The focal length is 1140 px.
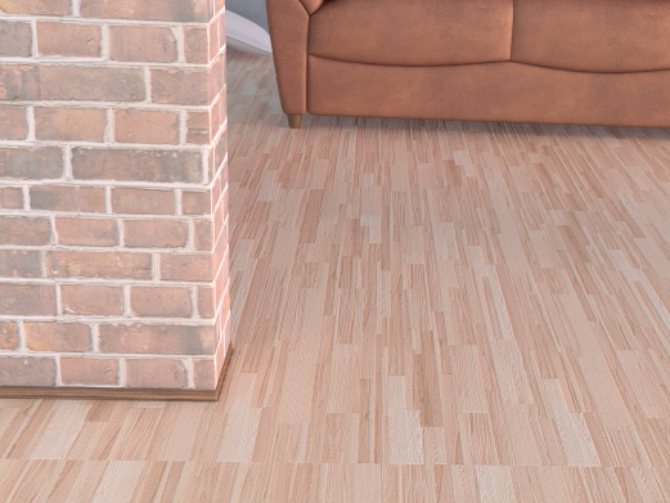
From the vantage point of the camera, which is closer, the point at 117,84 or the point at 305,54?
the point at 117,84

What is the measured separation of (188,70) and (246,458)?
22.6 inches

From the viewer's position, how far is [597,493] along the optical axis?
1.60m

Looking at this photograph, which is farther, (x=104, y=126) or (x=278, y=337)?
(x=278, y=337)

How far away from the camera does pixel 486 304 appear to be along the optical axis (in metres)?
2.29

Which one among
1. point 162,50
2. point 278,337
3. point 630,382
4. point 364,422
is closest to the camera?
point 162,50

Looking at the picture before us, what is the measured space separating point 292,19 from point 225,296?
5.84 ft

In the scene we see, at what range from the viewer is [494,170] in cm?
327

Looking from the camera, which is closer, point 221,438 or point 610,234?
point 221,438

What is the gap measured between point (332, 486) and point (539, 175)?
1.80 m

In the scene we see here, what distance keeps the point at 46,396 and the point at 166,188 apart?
403 millimetres

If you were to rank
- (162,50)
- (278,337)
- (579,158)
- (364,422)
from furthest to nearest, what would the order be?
(579,158) > (278,337) > (364,422) > (162,50)

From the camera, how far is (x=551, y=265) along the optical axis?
2.51m

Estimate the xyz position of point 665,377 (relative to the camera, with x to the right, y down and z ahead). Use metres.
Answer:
(0.58, 0.22, 1.96)

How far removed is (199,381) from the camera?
1.87 m

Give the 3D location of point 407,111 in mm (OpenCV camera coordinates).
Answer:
(231, -448, 3643)

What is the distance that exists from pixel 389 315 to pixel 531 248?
1.78 ft

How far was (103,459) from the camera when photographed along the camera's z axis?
1.69 meters

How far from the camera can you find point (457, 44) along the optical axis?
355 cm

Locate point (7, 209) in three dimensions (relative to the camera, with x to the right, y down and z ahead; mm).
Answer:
(-490, -64, 1782)

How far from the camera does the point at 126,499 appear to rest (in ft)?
5.22

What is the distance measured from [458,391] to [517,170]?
148 centimetres

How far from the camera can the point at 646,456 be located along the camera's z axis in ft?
5.58
